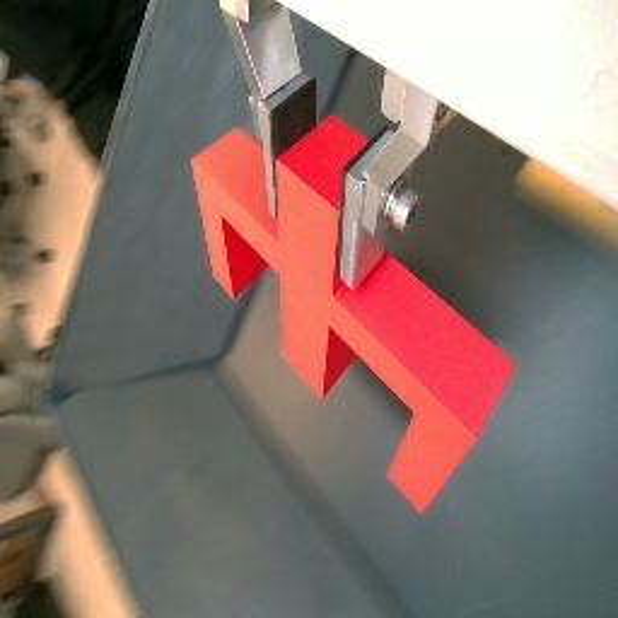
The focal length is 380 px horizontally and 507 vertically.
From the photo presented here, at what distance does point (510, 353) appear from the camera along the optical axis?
14.11 inches

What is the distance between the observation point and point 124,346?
0.509 meters

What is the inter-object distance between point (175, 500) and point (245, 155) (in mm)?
385

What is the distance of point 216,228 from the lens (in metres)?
0.195

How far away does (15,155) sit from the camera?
289.2 cm

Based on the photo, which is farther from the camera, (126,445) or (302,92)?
(126,445)

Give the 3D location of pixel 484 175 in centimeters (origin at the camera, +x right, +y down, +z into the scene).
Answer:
(18.1, -10.0, 37.2)

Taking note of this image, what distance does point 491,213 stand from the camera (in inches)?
14.52

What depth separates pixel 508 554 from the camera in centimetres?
35.6

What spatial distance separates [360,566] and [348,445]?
104 millimetres

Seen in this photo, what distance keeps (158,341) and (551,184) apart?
0.475 m

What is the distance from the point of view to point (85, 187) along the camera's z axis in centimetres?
241.4

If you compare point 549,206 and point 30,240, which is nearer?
point 549,206

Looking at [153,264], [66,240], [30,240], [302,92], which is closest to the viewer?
[302,92]

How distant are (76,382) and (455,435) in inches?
20.32

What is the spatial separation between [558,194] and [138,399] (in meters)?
0.512

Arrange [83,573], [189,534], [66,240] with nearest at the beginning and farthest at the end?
[189,534]
[83,573]
[66,240]

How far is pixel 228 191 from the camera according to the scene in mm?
172

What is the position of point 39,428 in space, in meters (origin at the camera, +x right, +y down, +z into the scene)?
(-0.721, 0.248, 1.024)

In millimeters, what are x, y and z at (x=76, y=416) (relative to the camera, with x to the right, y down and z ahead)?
(-301, 108, 497)

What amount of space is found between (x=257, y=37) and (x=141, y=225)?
1.197ft

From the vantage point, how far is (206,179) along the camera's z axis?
181 mm

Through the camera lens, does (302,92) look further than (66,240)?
No
